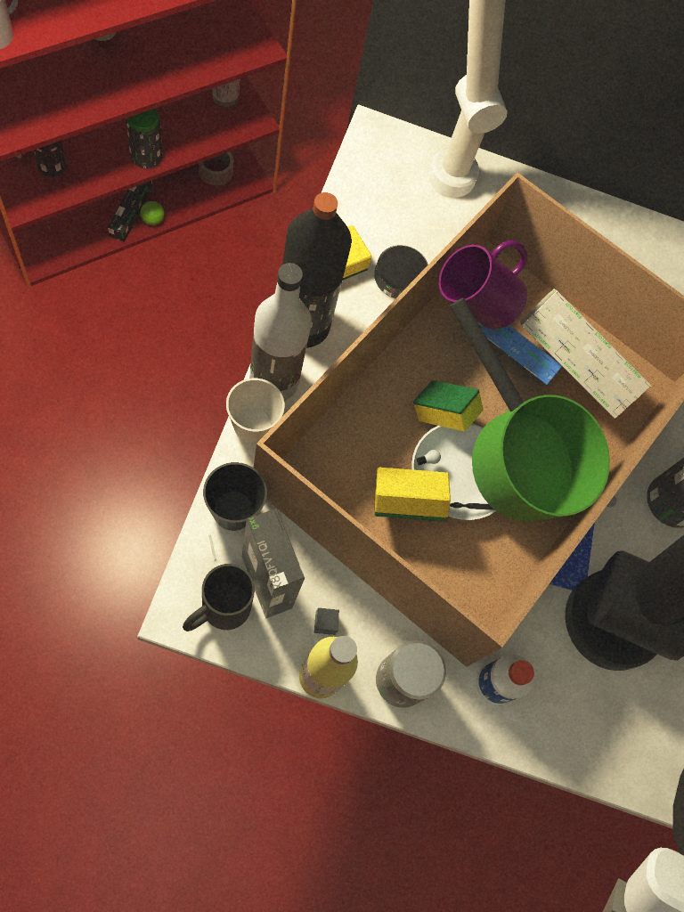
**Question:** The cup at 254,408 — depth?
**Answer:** Somewhere near 1.37 m.

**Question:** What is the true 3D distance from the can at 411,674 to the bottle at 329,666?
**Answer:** Around 0.13 m, point to point.

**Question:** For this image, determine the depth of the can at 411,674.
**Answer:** The can at 411,674 sits about 1.16 m away.

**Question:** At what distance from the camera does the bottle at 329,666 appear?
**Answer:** Looks like 1.08 m.

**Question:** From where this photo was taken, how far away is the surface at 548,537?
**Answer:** 1.36 m from the camera.

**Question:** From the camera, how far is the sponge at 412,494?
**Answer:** 1.25 m from the camera.

